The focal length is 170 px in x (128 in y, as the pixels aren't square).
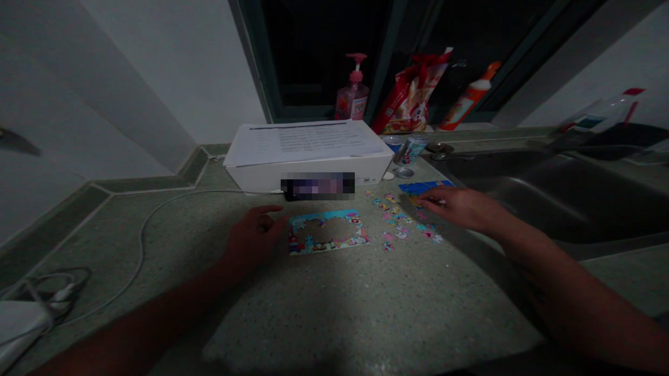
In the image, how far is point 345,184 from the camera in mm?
388

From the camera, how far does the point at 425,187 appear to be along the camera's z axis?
457 mm

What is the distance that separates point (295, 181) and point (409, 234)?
0.28 metres

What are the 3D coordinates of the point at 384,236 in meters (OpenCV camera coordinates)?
(0.099, 0.126, 0.336)

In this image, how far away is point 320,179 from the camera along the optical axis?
1.247ft

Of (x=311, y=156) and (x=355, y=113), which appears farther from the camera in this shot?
(x=355, y=113)

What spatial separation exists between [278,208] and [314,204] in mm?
105

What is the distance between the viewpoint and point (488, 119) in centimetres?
77.9

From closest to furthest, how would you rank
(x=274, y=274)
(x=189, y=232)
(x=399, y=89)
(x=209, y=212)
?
(x=274, y=274), (x=189, y=232), (x=209, y=212), (x=399, y=89)

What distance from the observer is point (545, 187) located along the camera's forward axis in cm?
63.3

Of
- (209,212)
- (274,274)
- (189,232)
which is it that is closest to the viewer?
(274,274)

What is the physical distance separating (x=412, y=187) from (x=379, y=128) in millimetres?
307

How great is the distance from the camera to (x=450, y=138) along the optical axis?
68.8 cm

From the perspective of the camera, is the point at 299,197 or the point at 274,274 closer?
the point at 274,274

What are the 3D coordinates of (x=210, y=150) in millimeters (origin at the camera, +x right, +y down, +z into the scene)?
(-377, -151, 494)

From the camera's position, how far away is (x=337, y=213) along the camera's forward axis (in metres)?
0.38

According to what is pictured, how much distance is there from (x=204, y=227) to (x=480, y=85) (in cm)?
88.6

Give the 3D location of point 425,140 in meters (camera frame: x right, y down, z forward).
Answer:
(0.238, -0.165, 0.452)

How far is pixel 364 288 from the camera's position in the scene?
26.5 centimetres

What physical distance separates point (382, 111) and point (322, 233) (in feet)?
1.76

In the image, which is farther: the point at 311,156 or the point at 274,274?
the point at 311,156

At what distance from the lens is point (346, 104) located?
1.565ft

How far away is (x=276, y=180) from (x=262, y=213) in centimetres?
11.7
